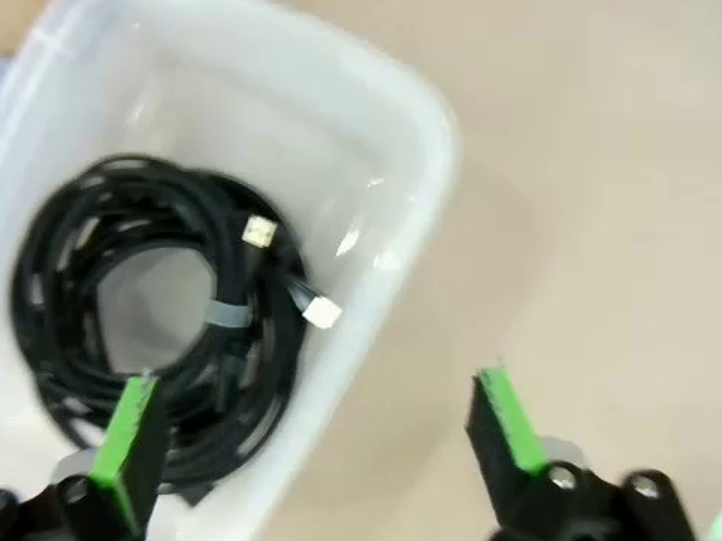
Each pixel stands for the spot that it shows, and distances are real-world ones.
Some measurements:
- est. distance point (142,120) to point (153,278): 10 centimetres.
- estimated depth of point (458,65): 33 centimetres.
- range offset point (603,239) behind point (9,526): 26 centimetres.
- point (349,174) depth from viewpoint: 33 centimetres.
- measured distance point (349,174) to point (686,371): 28 centimetres.
